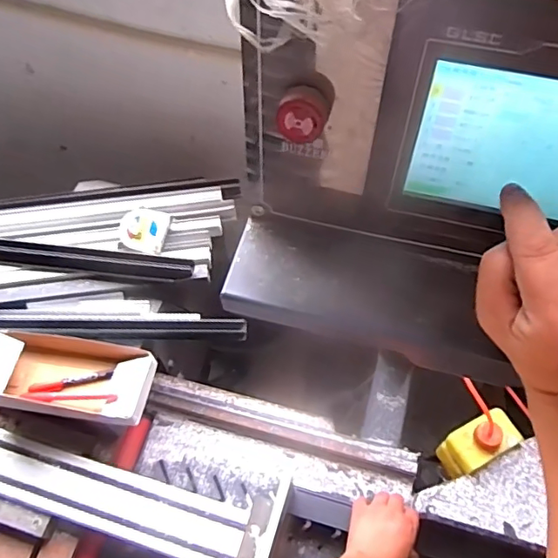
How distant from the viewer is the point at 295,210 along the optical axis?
0.39 metres

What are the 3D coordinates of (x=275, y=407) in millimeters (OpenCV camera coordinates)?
(-5, 205, 842)

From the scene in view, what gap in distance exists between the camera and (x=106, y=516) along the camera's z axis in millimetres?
674

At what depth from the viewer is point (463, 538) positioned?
2.463 ft

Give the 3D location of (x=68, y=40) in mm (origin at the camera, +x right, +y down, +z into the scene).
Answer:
(-378, -427, 1010)

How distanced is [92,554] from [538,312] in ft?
2.35

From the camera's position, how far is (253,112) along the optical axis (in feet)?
1.10

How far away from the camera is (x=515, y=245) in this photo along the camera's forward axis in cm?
27.5

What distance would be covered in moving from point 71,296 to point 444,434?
60.0cm

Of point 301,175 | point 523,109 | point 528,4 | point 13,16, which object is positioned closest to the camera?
point 528,4

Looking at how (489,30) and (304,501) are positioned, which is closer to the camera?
(489,30)

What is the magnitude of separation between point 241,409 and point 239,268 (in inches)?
18.94

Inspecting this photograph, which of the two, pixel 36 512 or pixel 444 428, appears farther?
pixel 444 428

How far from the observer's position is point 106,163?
116.9 centimetres

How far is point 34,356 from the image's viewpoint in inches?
29.19

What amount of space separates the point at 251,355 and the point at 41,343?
840 millimetres

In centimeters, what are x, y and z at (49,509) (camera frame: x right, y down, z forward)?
(-30.3, 30.5, 70.1)

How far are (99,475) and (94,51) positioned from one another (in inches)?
29.77

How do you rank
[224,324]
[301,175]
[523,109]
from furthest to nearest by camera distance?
[224,324] → [301,175] → [523,109]

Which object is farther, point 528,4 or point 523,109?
point 523,109

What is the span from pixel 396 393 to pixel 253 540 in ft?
1.04

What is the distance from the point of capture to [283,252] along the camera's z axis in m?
0.39

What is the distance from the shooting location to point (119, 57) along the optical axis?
104.6 centimetres
